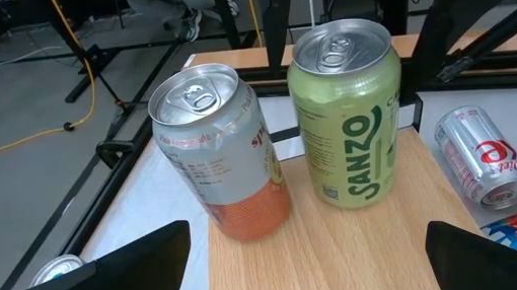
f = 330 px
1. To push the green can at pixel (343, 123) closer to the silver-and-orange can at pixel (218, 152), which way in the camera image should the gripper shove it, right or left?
left
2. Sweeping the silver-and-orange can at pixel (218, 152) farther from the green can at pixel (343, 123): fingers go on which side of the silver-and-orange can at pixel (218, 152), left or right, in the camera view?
right
